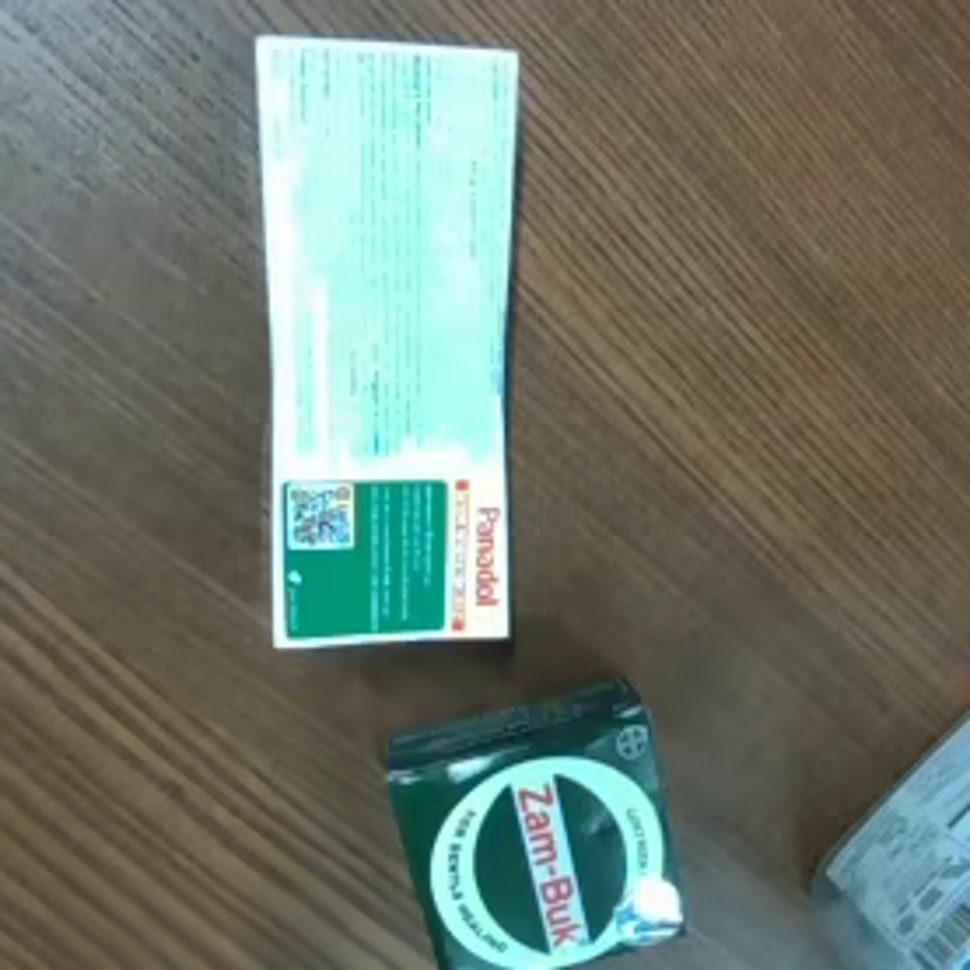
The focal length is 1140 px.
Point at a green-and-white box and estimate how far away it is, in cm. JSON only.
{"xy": [386, 117], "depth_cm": 21.9}
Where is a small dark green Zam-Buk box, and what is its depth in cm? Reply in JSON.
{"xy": [527, 786], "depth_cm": 25.7}
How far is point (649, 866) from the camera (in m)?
0.268
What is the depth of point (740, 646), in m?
0.289
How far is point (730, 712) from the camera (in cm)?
29.2
